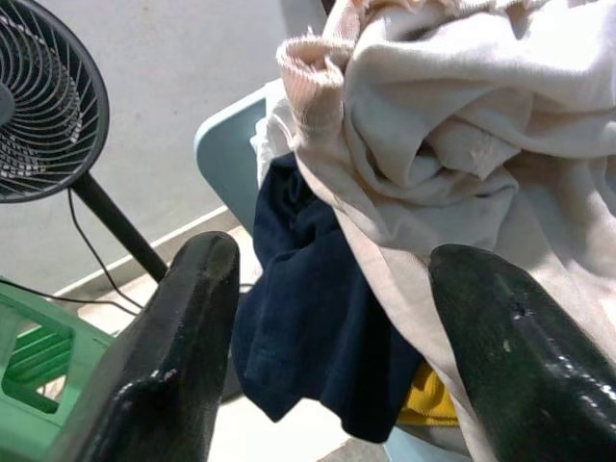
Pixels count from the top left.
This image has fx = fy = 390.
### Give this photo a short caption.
Gripper over a pile of clothes

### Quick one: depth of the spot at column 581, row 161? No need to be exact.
14 cm

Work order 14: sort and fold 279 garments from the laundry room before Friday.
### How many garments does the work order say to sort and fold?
279 garments

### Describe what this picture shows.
Two dark gripper fingers reach toward a heap of cream, navy and mustard-yellow cloth in a pale blue container, with a black fan and a green plastic item to the left.

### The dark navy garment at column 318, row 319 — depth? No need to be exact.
19 cm

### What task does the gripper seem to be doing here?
Handling a pile of laundry

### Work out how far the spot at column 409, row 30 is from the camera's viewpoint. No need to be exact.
11 cm

